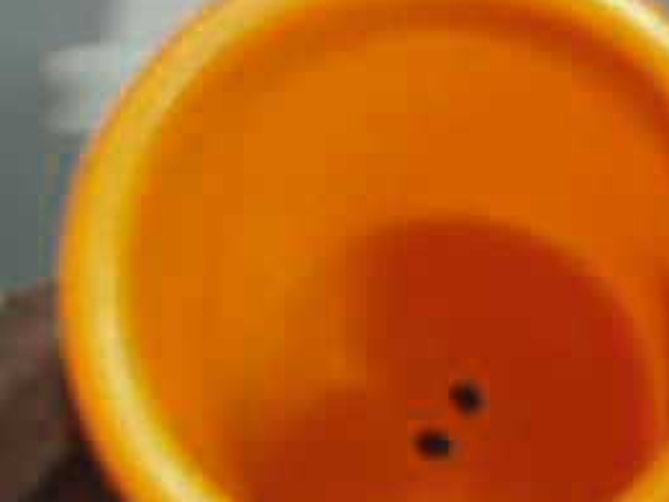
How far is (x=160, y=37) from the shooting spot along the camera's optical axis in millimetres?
203

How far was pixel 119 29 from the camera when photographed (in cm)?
20.4

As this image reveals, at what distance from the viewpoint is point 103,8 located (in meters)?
0.204

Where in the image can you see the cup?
(426, 272)

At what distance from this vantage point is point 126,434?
11.5 centimetres

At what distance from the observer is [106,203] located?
0.123 metres

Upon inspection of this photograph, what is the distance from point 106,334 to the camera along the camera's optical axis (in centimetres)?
11.8

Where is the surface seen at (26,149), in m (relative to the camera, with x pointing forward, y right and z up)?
(0.199, -0.037, 0.012)

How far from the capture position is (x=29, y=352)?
115 mm

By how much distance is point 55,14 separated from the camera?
204 millimetres
